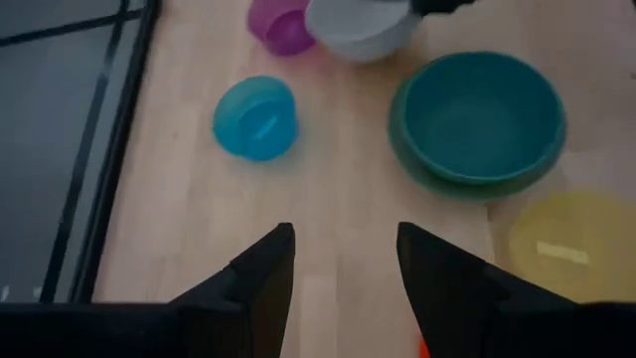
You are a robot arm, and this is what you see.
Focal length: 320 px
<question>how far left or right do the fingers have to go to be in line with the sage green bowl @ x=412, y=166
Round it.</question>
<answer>9 centimeters right</answer>
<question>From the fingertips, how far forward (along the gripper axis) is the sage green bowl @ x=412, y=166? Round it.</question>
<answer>around 22 centimeters</answer>
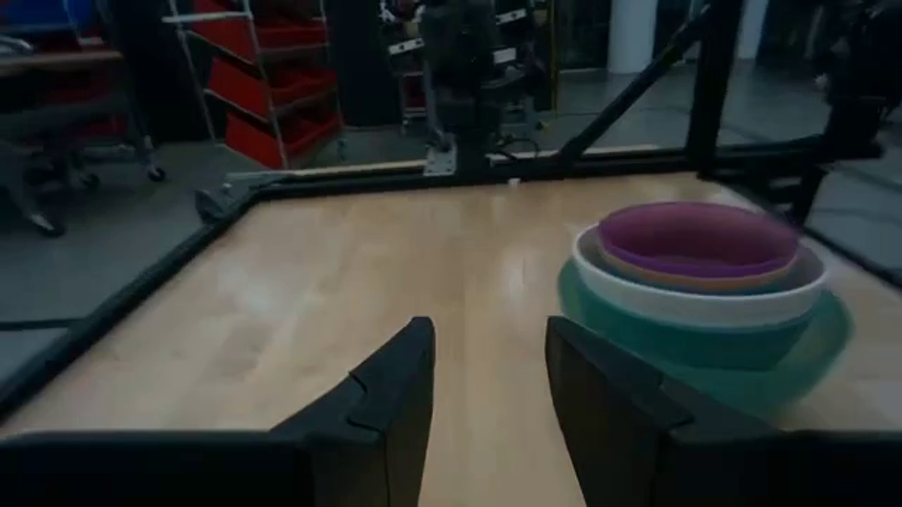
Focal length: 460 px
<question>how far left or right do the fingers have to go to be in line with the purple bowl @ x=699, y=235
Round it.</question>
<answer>17 centimeters right</answer>
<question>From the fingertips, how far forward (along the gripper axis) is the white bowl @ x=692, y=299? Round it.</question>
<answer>around 12 centimeters</answer>
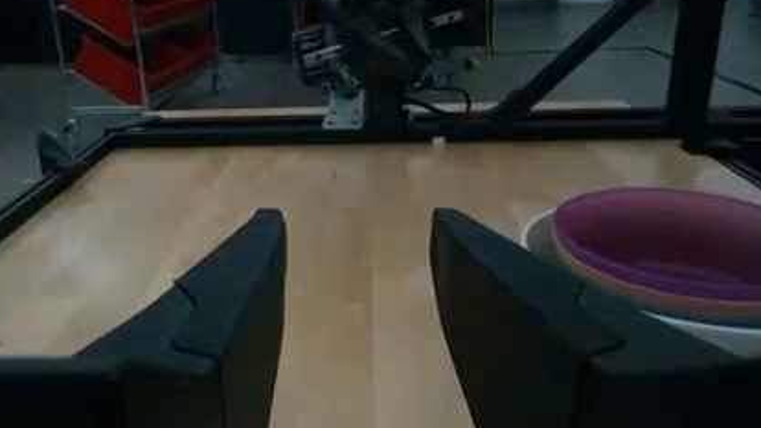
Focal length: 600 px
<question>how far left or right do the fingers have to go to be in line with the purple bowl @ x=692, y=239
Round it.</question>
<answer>20 centimeters right</answer>
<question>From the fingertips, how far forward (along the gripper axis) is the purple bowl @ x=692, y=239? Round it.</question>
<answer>around 19 centimeters</answer>
